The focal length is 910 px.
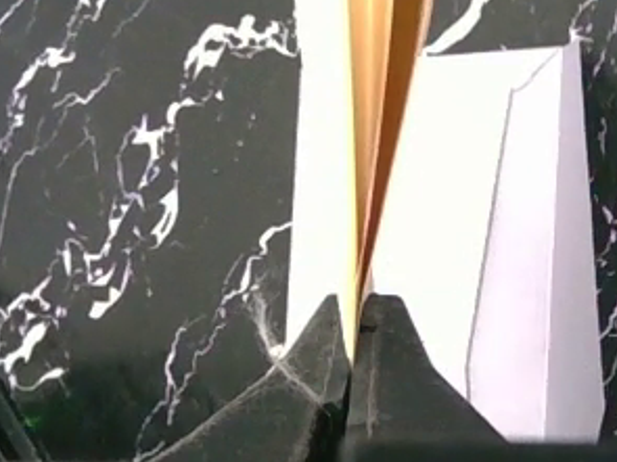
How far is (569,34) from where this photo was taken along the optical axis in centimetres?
29.4

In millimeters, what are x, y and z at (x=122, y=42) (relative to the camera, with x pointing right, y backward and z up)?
(-86, -435, 89)

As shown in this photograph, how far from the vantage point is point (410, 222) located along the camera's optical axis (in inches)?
12.96

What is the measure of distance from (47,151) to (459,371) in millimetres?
252

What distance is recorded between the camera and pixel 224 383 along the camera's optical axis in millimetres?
382

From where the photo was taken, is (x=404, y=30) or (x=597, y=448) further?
(x=404, y=30)

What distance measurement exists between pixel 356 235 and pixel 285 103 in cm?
26.9

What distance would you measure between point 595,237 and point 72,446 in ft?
0.898

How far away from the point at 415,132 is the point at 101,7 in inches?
7.60

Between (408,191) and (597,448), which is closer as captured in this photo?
(597,448)

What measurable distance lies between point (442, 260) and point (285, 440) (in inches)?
9.46

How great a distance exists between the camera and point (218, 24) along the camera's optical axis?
39.6 cm

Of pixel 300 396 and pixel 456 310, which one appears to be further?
pixel 456 310

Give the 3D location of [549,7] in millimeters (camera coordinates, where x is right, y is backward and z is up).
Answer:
(82, -299, 76)

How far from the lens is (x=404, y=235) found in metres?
0.331

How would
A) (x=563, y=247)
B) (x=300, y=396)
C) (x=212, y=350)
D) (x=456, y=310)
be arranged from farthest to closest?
(x=212, y=350) > (x=456, y=310) > (x=563, y=247) > (x=300, y=396)

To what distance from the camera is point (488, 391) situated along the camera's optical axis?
306 millimetres

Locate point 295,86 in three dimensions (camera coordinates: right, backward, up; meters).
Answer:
(-0.004, -0.367, 0.058)

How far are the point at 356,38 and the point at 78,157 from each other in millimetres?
366

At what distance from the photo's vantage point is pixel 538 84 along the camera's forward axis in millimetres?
301

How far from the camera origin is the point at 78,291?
0.444 metres

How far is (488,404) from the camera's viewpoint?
1.002 ft

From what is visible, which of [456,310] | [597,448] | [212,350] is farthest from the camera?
[212,350]
